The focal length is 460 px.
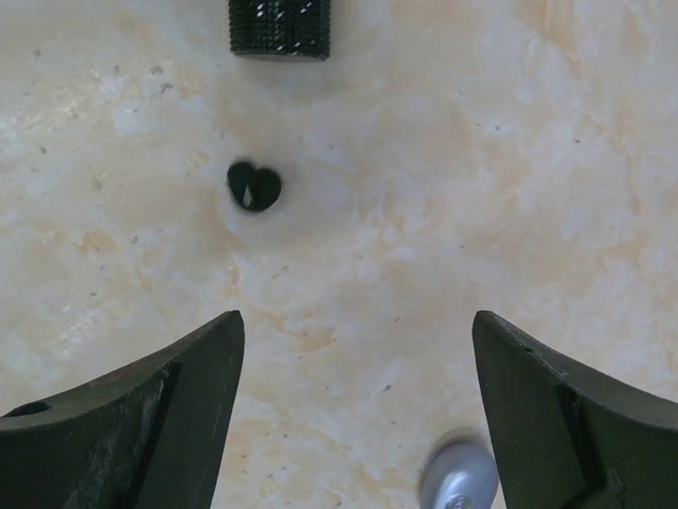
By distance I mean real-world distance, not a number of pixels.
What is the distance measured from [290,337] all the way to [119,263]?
0.089 meters

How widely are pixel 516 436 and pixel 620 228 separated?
0.233 meters

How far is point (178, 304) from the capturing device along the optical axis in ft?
0.729

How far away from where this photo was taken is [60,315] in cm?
21.0

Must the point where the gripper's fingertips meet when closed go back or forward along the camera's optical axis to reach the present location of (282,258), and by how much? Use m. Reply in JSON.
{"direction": "forward", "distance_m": 0.080}

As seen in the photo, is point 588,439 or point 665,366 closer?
point 588,439

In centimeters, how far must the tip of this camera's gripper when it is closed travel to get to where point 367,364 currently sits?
11.9

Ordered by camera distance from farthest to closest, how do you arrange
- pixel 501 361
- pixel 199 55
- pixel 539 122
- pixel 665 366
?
1. pixel 665 366
2. pixel 539 122
3. pixel 199 55
4. pixel 501 361

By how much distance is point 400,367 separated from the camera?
267 millimetres

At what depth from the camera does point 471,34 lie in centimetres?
22.0

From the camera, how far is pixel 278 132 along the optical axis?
0.692 ft

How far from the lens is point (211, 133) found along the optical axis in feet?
0.669

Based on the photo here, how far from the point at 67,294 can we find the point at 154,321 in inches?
1.48

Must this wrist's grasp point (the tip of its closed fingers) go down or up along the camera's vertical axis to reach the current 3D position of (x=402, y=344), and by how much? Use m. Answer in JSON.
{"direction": "down", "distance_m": 0.030}

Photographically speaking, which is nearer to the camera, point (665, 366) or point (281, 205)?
point (281, 205)

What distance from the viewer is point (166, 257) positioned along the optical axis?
8.44 inches

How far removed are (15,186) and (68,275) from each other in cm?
4.1

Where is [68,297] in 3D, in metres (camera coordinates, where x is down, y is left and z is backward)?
(0.019, 0.119, -0.208)

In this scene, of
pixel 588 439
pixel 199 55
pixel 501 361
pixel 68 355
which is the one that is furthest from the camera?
pixel 68 355

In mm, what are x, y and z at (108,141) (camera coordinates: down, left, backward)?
(-46, 94, -195)

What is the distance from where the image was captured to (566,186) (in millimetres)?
261

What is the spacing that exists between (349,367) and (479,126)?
14.8cm

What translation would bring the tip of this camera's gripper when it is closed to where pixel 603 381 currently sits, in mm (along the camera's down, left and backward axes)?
(4, -46, 62)

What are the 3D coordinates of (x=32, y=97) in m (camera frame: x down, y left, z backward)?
(-0.061, 0.118, -0.184)

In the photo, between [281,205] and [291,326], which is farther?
[291,326]

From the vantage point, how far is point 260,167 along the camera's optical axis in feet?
0.700

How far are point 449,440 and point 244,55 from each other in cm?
25.4
